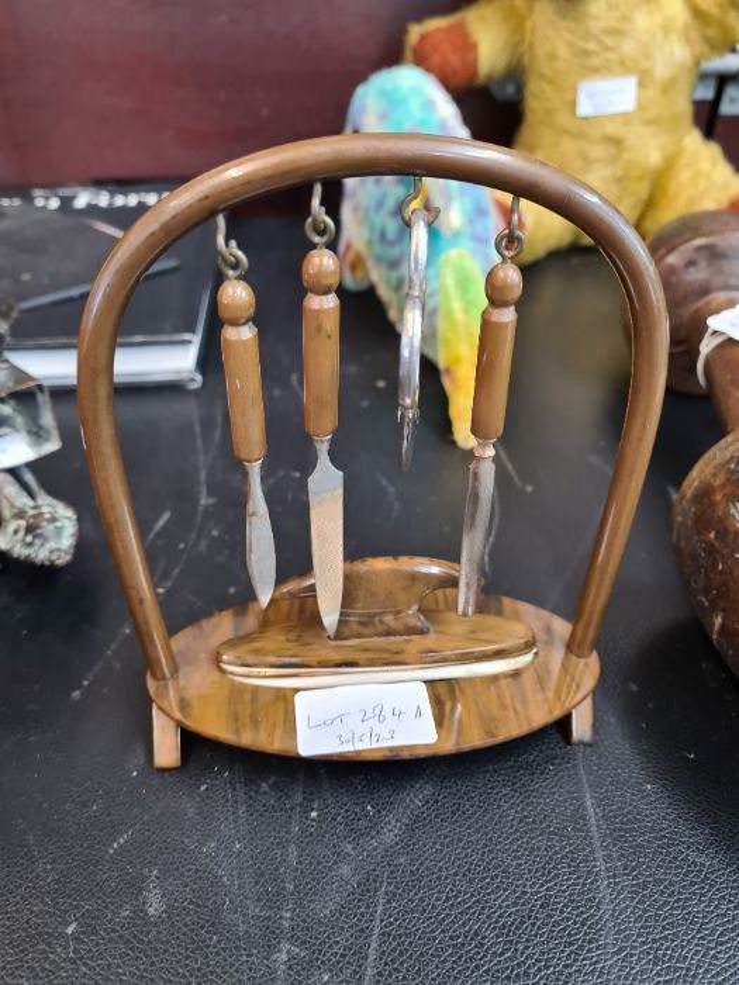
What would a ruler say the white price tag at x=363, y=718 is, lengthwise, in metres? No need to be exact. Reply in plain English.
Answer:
It's 0.04 meters long.
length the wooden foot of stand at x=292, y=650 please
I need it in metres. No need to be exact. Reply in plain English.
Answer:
About 0.13 meters.
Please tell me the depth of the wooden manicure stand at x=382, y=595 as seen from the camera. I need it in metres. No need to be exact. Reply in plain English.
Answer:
Somewhere near 0.41 meters.
